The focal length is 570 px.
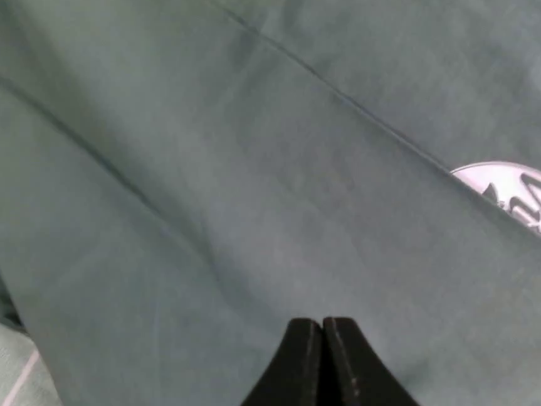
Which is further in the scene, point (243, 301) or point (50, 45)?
point (50, 45)

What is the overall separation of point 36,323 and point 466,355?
0.185 metres

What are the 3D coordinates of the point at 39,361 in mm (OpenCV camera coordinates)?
(-101, 69, 254)

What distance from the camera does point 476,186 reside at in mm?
239

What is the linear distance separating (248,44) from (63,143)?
0.095 m

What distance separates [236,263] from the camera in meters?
0.247

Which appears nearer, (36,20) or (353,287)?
(353,287)

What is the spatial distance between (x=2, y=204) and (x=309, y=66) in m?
0.151

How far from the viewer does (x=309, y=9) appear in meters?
0.255

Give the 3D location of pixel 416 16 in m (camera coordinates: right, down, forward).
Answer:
(0.064, -0.082, 0.249)

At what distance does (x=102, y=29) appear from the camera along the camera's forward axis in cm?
26.6

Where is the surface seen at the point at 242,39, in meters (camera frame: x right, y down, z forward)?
(-0.012, -0.073, 0.257)

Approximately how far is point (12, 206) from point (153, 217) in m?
0.065

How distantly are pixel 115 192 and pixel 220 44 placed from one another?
0.266 ft

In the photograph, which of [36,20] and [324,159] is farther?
[36,20]

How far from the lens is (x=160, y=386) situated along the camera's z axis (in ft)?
0.802

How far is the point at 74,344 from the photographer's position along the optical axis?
9.90 inches

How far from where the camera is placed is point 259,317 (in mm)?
243

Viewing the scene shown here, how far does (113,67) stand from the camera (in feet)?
0.864

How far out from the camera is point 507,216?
0.774ft

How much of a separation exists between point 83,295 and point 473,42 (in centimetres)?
20.3
